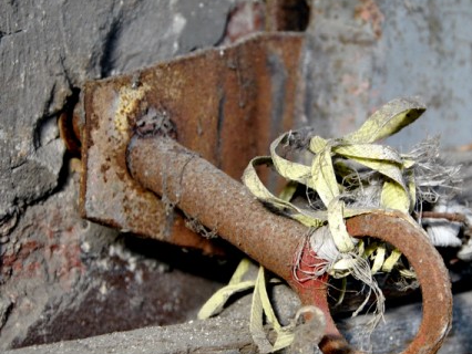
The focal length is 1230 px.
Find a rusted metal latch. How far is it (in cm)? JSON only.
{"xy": [208, 189], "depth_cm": 41.1}
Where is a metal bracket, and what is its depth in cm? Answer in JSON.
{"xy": [194, 115], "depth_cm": 46.7}
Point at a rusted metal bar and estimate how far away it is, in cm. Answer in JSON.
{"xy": [287, 243], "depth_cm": 37.9}
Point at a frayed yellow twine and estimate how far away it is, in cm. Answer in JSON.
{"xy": [336, 200], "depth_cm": 37.1}
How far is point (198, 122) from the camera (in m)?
0.47
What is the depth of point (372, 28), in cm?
52.0
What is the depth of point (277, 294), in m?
0.42
